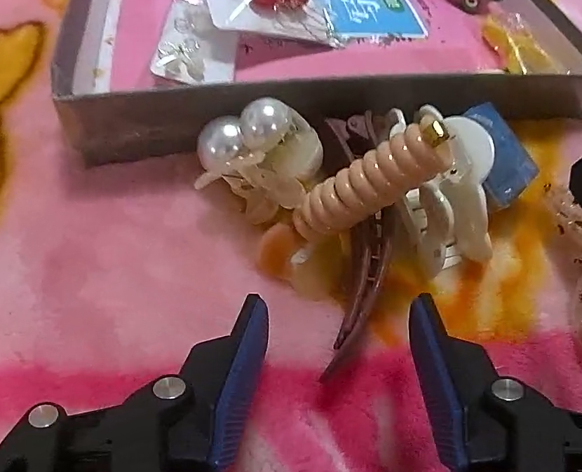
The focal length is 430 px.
Q: Report the depth value at pixel (508, 77). Reply in plain English.
A: Looking through the camera, pixel (508, 77) is about 6.8 in away.
Q: Pixel (63, 161) is how far from the camera? Reply in plain English.
A: Measured from the camera, pixel (63, 161) is 6.6 in away.
Q: Which object, pixel (560, 118) or pixel (368, 378), has more distance to the camera? Reply in plain English.
A: Between pixel (560, 118) and pixel (368, 378), the one lying at greater depth is pixel (560, 118).
Q: Let me check the distance from pixel (393, 313) to pixel (566, 195). Reply in plain English.
A: Pixel (566, 195) lies at a distance from pixel (393, 313) of about 3.8 in.
Q: What depth would a depth sensor at the camera report for pixel (393, 313)? Reply in plain English.
A: The distance between the lens and pixel (393, 313) is 6.0 in.
Q: What depth does the camera see pixel (566, 195) at? Reply in plain English.
A: The camera's distance to pixel (566, 195) comes out to 6.4 in.
Q: Camera-to-pixel (484, 316) range? Reply in plain English.
A: In this image, the depth of pixel (484, 316) is roughly 6.0 in.
Q: How far off is pixel (508, 77) from pixel (560, 118)? Reply in plain English.
A: The straight-line distance between pixel (560, 118) and pixel (508, 77) is 3.1 in.
